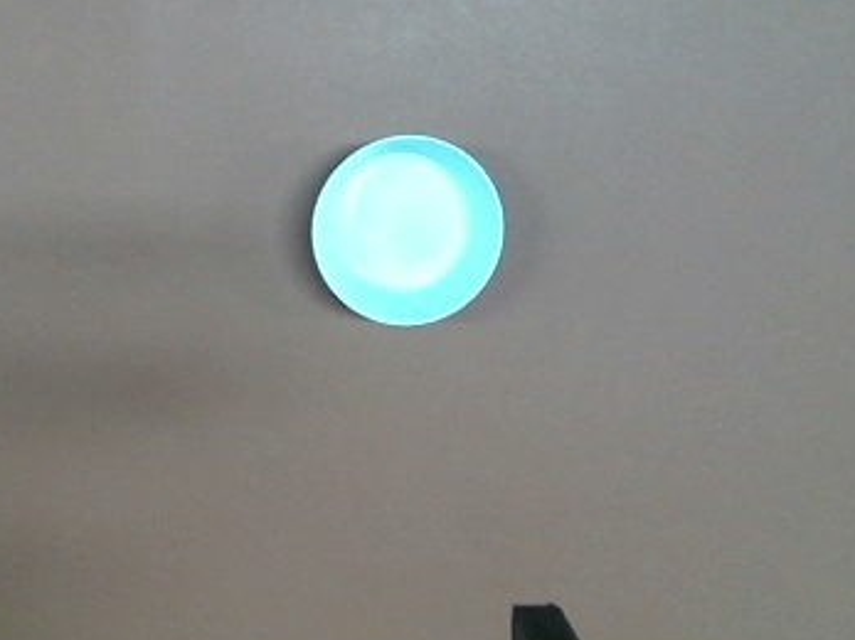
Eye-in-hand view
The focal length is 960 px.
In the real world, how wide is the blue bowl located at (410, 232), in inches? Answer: 4.9 in
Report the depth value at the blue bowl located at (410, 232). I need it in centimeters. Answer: 63.9 cm
